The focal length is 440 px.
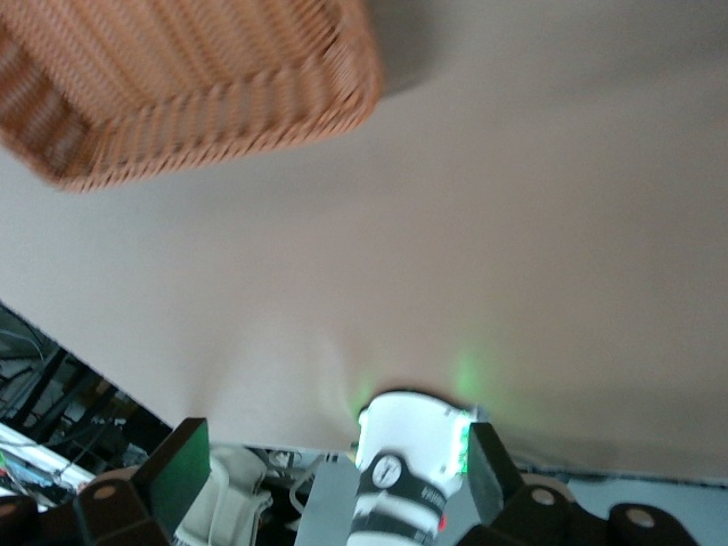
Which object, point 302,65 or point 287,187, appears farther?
point 287,187

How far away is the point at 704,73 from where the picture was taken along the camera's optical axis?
10.70 inches

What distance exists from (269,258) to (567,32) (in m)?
0.352

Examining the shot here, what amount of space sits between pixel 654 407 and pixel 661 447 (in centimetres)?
10.2

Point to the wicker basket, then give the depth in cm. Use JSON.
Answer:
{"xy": [170, 136], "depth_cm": 35.9}

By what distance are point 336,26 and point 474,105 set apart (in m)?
0.111

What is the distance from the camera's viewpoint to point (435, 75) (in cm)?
31.2

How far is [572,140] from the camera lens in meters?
0.321

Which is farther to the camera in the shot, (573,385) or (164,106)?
(573,385)

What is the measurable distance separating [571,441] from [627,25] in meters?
0.549

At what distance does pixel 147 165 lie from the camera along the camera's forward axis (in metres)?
0.357

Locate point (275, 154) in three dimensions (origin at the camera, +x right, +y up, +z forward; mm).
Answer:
(-80, 106, 397)

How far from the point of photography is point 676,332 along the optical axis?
42.6 cm

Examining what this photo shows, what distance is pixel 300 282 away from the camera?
518mm

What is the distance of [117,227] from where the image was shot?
53.1cm

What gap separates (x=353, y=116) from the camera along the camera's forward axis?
0.916ft

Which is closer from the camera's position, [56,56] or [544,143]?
[544,143]

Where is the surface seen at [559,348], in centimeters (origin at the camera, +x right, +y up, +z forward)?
(21.7, -8.3, 48.5)
